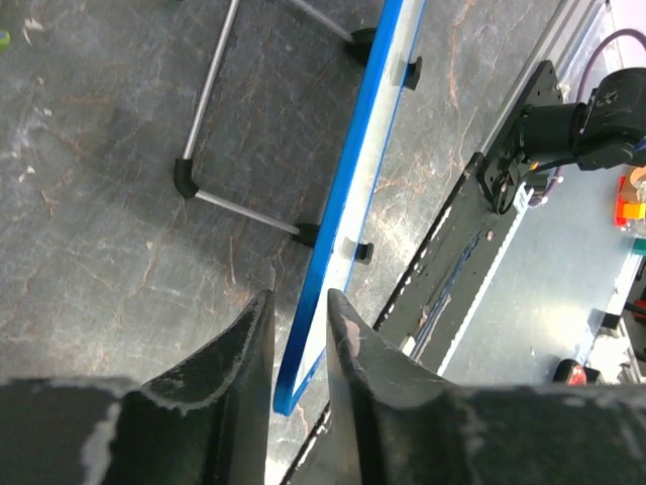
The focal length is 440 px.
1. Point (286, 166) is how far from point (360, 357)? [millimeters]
246 mm
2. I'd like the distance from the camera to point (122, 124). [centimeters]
24.4 cm
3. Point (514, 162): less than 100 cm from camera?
Yep
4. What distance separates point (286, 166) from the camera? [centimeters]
32.1 cm
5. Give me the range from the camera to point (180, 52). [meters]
0.261 m
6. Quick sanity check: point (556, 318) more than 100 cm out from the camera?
Nope
